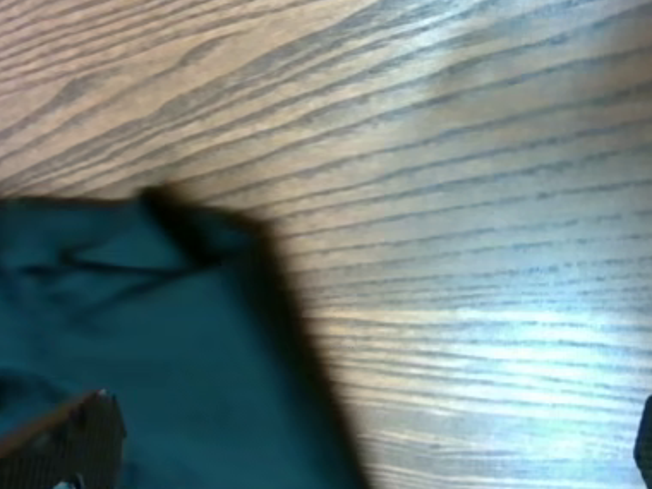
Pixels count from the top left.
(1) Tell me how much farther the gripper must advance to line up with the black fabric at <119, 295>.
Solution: 6.2 in
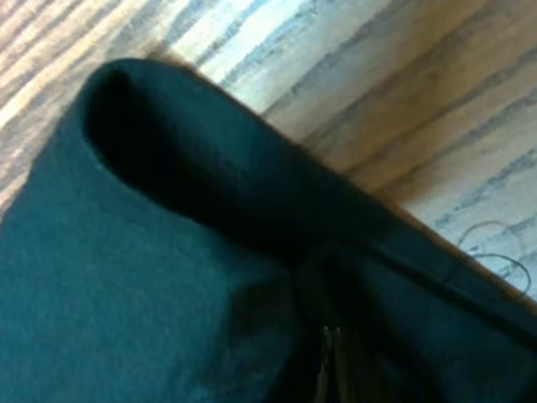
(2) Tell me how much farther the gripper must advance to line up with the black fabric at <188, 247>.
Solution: 1.1 in
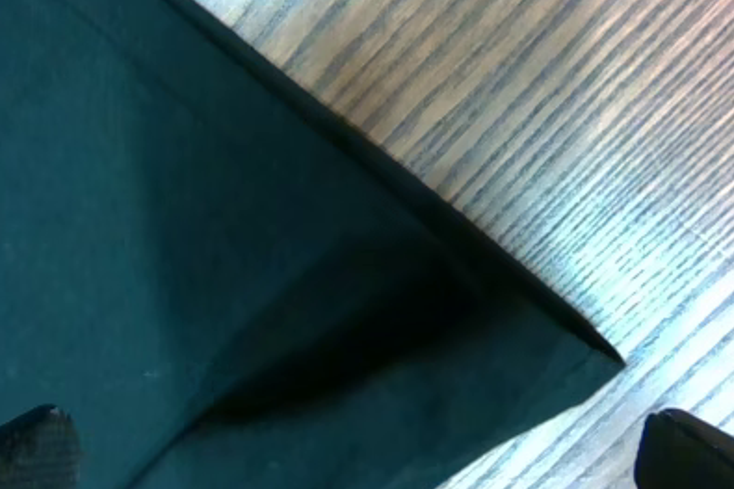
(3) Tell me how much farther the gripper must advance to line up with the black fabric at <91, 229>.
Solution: 3.1 in
